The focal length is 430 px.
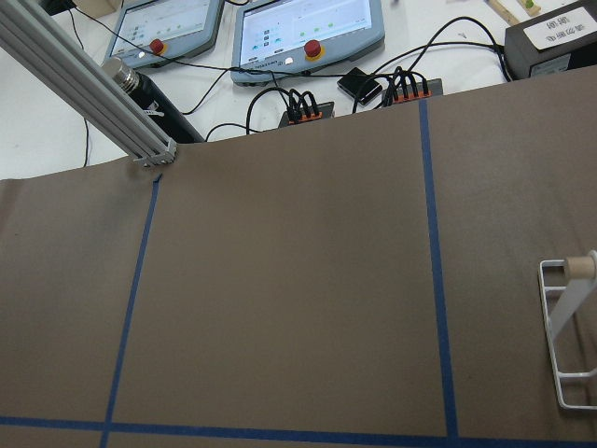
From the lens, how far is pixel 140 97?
2.121ft

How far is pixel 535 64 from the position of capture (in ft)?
1.867

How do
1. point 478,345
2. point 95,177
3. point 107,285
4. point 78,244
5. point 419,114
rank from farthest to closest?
1. point 95,177
2. point 78,244
3. point 107,285
4. point 419,114
5. point 478,345

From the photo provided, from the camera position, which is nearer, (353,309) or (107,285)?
(353,309)

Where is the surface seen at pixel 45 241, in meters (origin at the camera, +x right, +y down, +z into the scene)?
(-0.413, 0.030, 0.699)

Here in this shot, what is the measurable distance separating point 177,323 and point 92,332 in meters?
0.135

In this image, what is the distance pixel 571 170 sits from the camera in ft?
1.497

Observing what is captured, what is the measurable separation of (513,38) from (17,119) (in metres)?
1.138

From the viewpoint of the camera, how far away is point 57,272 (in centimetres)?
65.9

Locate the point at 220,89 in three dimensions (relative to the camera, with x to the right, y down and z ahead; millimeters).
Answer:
(-159, -269, 868)

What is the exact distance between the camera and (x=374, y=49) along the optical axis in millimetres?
764

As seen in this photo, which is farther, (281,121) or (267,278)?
(281,121)

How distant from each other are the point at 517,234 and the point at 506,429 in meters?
0.189

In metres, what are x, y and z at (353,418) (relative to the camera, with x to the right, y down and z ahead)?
(0.053, 0.194, 0.426)

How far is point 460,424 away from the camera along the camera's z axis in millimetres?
392

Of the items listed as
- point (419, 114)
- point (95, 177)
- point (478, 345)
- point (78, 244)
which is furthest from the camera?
point (95, 177)

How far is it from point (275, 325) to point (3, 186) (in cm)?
62.8

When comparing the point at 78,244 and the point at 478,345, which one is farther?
the point at 78,244

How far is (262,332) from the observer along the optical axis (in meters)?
0.499

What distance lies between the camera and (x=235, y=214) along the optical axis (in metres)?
0.587

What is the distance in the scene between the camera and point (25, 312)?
64.7 centimetres

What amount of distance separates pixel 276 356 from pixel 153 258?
239 millimetres

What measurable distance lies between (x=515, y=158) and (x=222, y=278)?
375 mm
